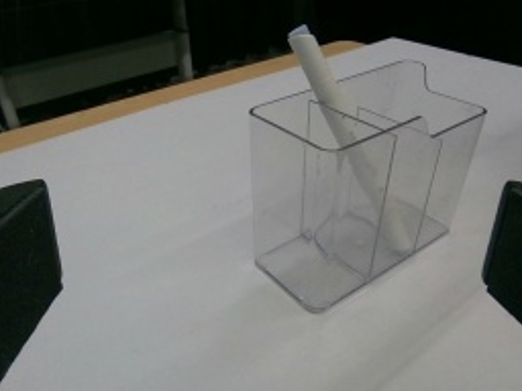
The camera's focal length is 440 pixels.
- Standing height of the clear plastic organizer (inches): 4
